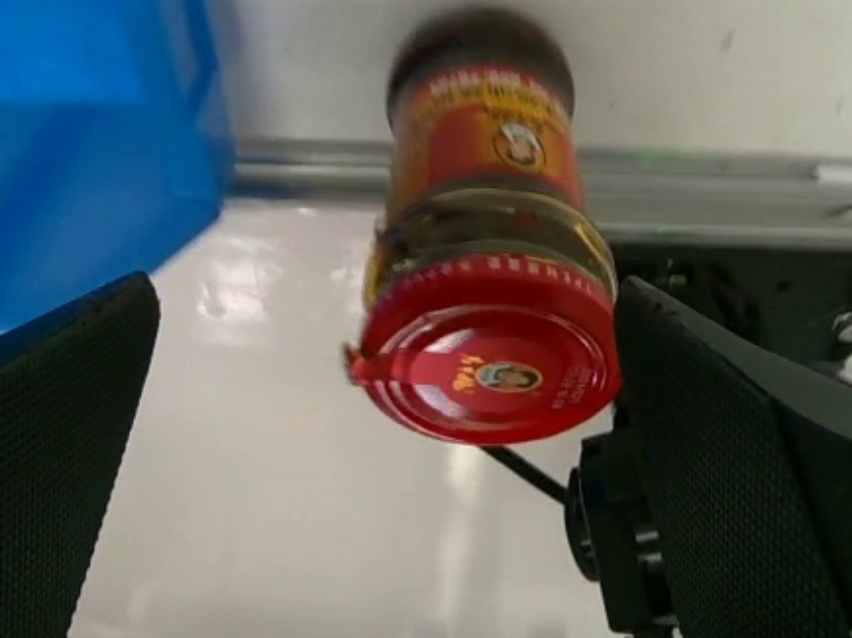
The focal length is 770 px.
In the photo, does the red-capped jar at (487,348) appear to the left of the hand?

no

Is the blue bin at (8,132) on the left or right of the gripper as seen in the photo?

Pretty sure it's left.

What is the remaining forward travel for the fingers to reach the blue bin?

Still 118 mm.

